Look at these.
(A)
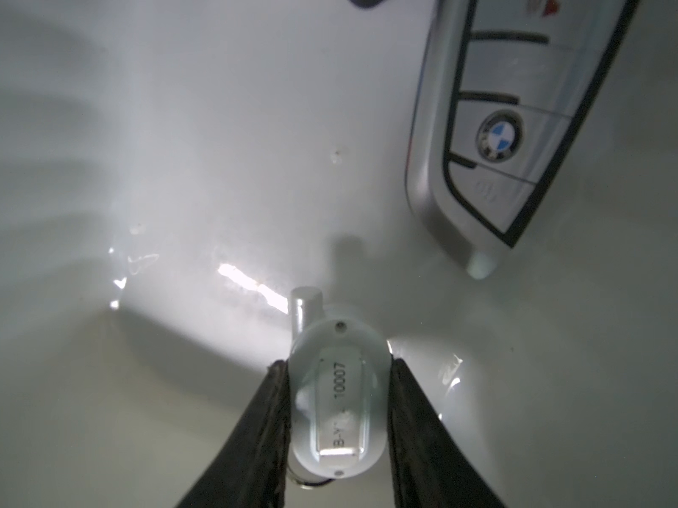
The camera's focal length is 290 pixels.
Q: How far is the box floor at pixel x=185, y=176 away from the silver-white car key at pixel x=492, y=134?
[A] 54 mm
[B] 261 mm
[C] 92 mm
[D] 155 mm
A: [C]
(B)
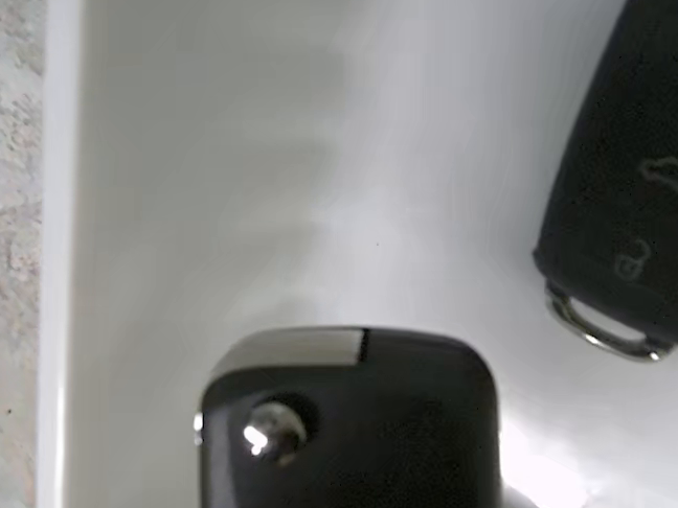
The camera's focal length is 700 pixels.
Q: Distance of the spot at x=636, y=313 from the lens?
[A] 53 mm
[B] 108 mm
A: [B]
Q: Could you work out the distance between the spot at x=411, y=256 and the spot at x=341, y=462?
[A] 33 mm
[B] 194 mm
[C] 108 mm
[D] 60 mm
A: [D]
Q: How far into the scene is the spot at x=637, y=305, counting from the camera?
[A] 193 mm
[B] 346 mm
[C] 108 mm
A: [C]
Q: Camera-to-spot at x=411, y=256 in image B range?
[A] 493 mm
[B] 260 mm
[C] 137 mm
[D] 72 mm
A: [C]
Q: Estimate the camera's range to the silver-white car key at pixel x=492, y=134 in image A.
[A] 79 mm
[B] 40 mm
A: [A]
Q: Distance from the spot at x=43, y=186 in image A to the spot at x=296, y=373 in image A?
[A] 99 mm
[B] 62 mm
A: [A]
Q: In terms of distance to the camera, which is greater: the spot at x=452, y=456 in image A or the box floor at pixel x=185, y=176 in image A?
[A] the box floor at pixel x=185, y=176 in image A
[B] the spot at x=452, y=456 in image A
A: [A]
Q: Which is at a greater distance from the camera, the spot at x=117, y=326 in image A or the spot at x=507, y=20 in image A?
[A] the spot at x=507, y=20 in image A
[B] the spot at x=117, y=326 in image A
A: [B]
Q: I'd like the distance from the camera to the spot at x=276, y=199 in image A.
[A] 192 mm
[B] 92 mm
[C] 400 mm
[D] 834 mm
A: [B]
